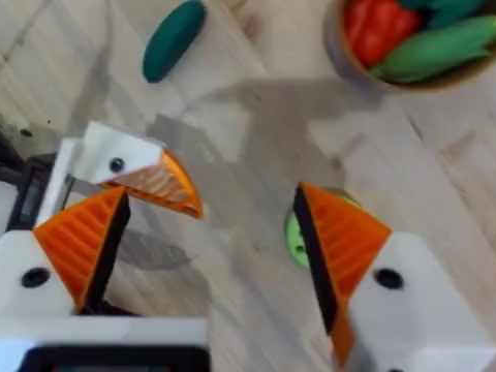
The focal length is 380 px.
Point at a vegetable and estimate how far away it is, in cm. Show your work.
Pixel: (173, 39)
Endpoints: (157, 28), (185, 50)
Apparent span = √((185 - 157)² + (50 - 28)²) = 36 px
Real span ≈ 3.3 cm
Depth = focal length × real span / apparent span = 380 × 3.3 / 36 = 34.8 cm
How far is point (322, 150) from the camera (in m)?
0.404
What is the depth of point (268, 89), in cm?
39.6
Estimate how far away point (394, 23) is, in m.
0.310
